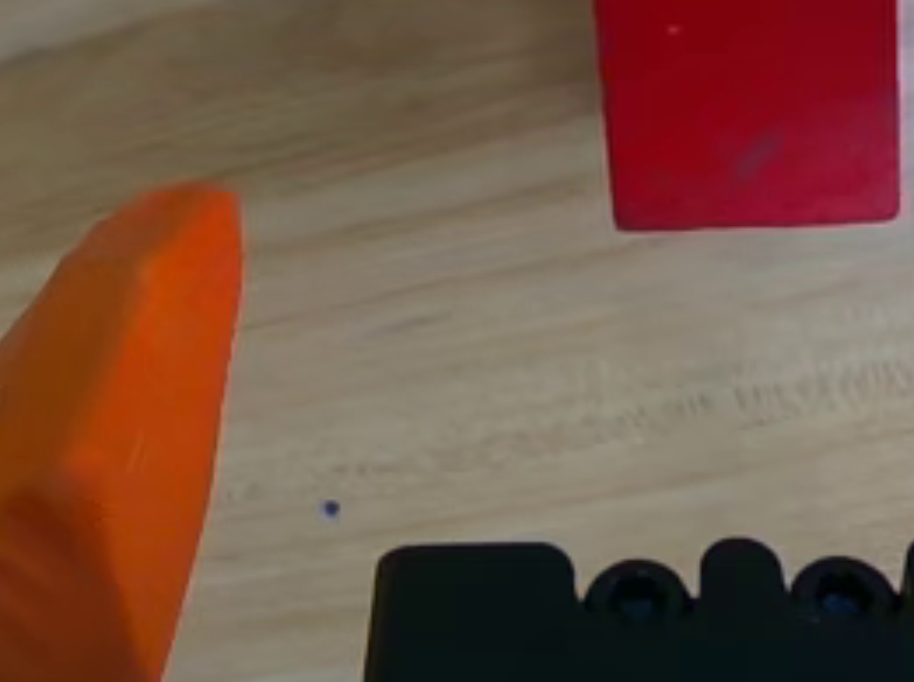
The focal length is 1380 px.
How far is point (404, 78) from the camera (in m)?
0.234
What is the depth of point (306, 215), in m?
0.246
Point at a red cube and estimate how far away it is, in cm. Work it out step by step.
Pixel: (751, 12)
Edges: (599, 67), (899, 51)
Size in pixels = √((899 - 599)² + (67 - 51)²) = 300 px
Physical size ≈ 3.9 cm
Depth = focal length · physical size / size in pixels = 1380 · 3.9 / 300 = 17.9 cm
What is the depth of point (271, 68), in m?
0.236
